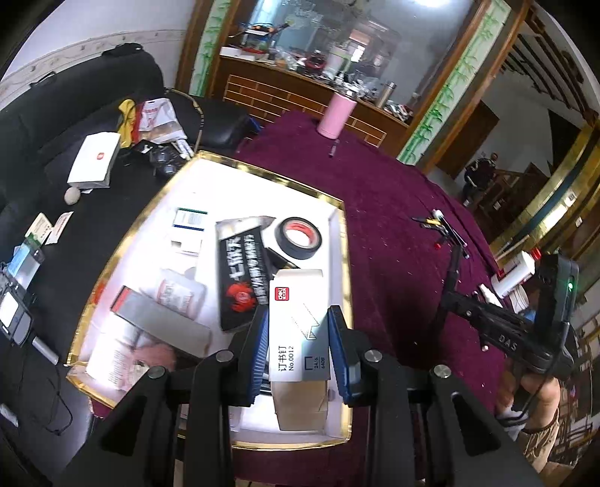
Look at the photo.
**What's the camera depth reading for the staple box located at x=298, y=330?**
4.3 in.

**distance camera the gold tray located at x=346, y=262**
10.4 in.

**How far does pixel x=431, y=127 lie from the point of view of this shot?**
46.3 in.

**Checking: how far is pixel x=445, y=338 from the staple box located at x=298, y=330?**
13.3 in.

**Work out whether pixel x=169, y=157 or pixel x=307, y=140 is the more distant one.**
Pixel x=169, y=157.

